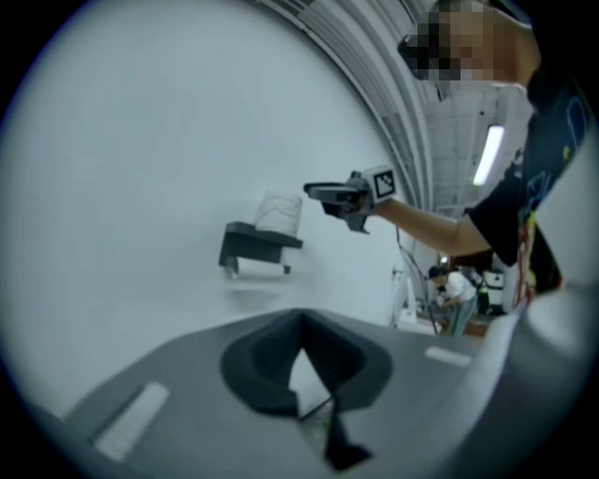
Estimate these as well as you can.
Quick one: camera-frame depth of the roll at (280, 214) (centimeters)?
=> Roughly 29.9 centimeters
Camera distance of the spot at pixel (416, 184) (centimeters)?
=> Roughly 202.7 centimeters
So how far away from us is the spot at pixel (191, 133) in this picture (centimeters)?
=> Roughly 23.4 centimeters
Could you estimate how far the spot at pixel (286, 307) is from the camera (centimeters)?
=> Roughly 42.6 centimeters
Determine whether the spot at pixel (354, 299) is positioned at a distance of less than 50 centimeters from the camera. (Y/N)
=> N
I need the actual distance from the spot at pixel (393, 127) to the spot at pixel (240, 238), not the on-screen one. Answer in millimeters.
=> Roughly 1942 millimeters
